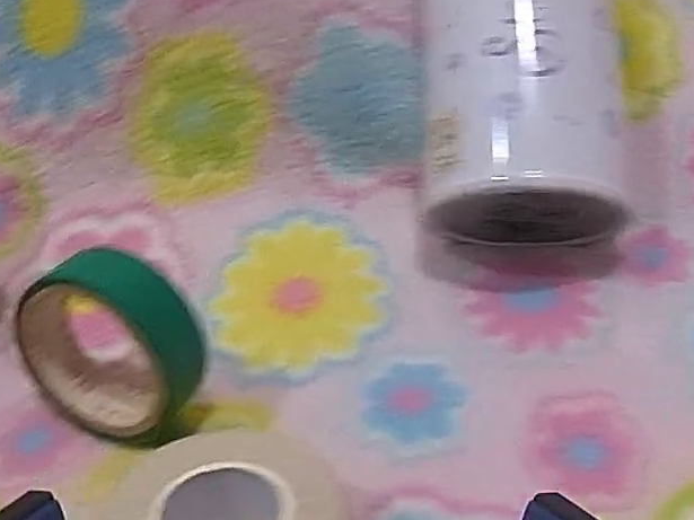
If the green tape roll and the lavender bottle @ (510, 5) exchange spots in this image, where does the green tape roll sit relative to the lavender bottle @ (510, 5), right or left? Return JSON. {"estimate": "right"}
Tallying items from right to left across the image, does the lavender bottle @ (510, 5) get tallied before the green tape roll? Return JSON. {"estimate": "yes"}
